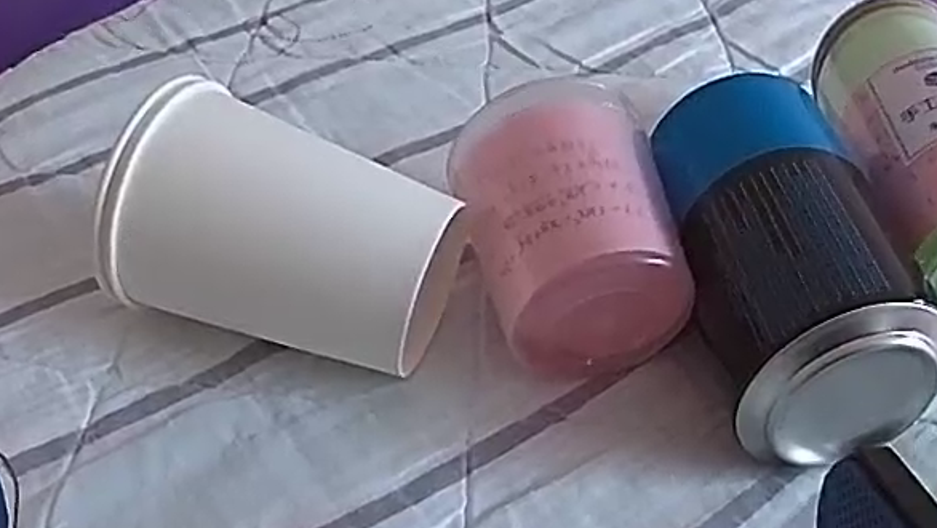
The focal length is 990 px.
<question>If each half of the frame held a separate inventory, which half's inventory, left or right, would be missing the white paper cup at pixel (x=235, y=221)?
(A) right
(B) left</question>
<answer>(A) right</answer>
<question>Suppose someone at the camera is told the pink cup at pixel (x=555, y=178) is rightward of the white paper cup at pixel (x=235, y=221). Were they told the truth?
(A) no
(B) yes</question>
<answer>(B) yes</answer>
